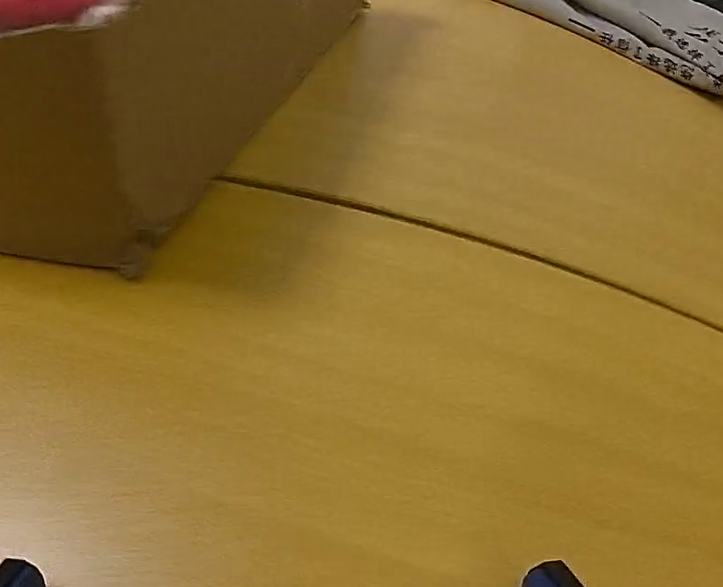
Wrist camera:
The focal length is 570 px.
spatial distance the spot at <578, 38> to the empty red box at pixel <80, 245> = no empty red box in view
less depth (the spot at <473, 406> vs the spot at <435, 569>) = the spot at <435, 569>
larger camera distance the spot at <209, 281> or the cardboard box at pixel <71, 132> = the spot at <209, 281>
